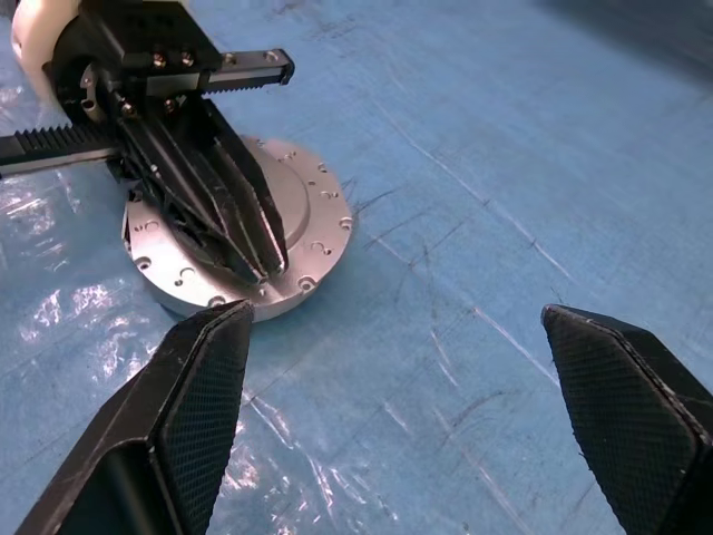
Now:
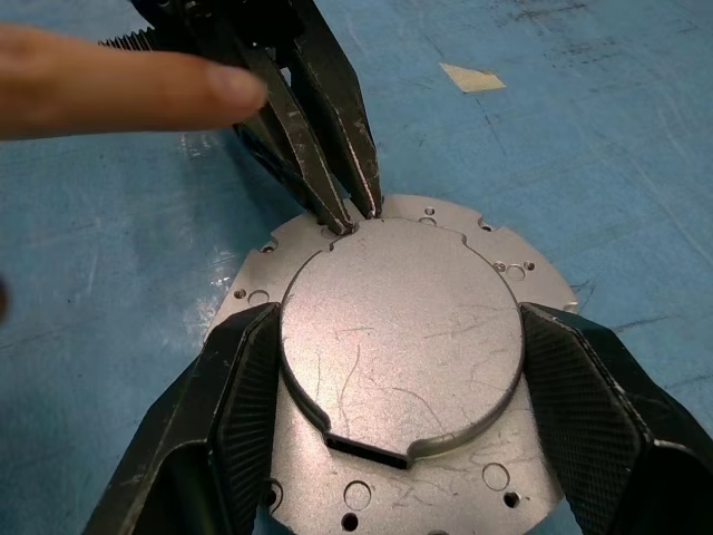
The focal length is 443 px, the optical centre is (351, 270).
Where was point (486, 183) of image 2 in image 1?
[278, 134]
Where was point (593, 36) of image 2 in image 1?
[337, 16]
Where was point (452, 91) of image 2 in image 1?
hidden
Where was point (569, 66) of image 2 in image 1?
[323, 42]
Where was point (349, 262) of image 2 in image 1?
hidden
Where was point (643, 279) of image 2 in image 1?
[384, 169]
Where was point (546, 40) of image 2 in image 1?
[304, 25]
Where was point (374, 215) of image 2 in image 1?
moved
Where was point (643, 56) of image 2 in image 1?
[372, 26]
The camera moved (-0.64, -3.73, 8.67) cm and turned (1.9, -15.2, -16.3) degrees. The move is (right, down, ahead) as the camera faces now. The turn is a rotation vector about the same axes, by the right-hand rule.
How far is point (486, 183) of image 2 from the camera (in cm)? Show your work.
Match in image 1: (278, 134)
Lens distortion: small
With the camera's turn undone = (278, 134) rotated by (-1.9, 15.2, 16.3) degrees = (434, 151)
Parallax in x = 434 - 486 = -52 px
Pixels from centre = 434 - 351 = 83 px
Depth = (focal length × move right - pixels from centre × move ahead) / parallax = (443 × (-0.64) - 83 × 8.67) / (-52) = (-283.52 - 719.61) / (-52) = -1003.13 / (-52) = 19.3 cm
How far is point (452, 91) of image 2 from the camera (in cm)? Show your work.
Match in image 1: hidden, so can't triangulate
Depth ≈ 22.5 cm
